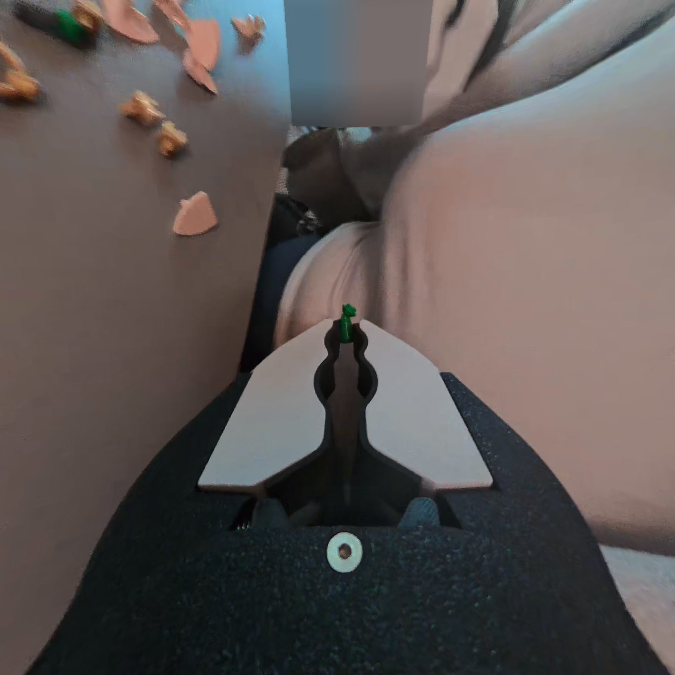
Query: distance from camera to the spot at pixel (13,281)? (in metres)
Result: 0.089m.
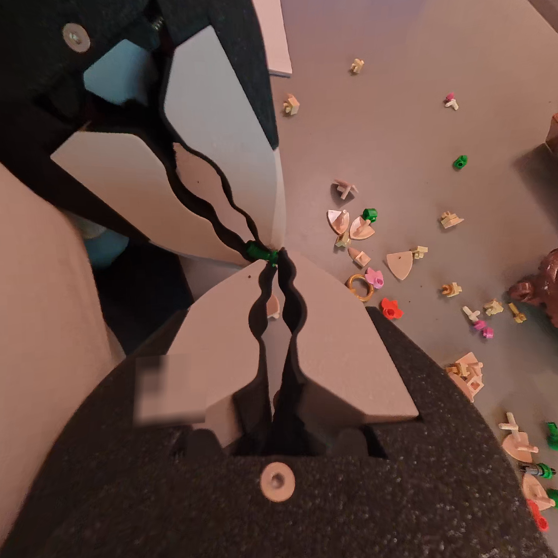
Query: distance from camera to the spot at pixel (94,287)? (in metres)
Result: 0.113m.
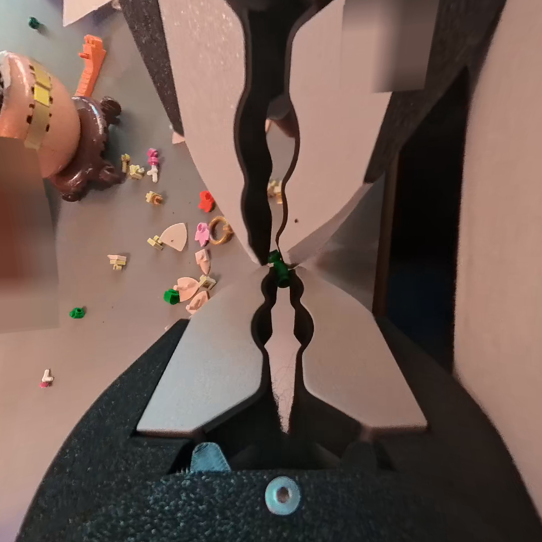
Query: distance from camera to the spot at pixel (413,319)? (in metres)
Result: 0.130m.
